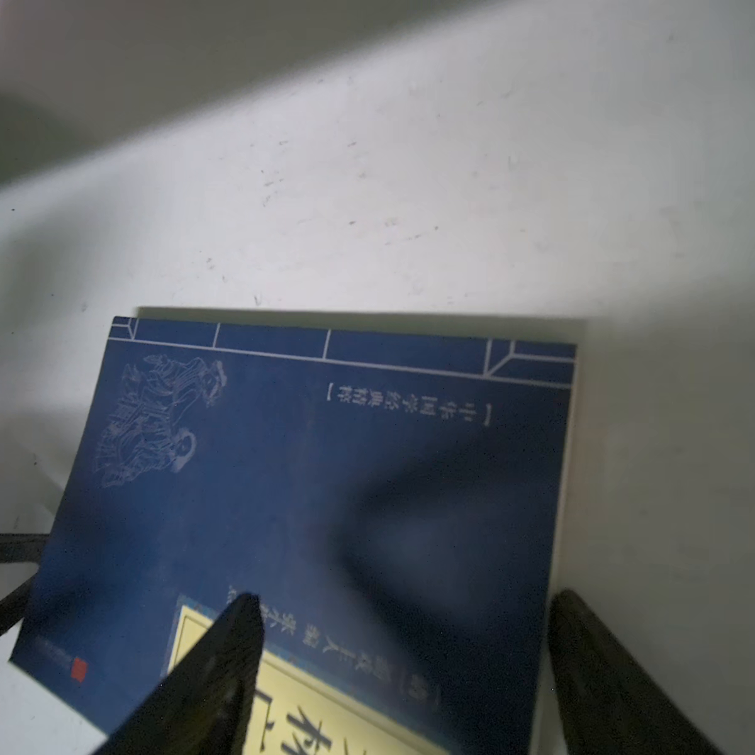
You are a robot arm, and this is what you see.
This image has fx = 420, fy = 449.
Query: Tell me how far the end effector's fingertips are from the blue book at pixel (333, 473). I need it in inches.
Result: around 1.5 inches
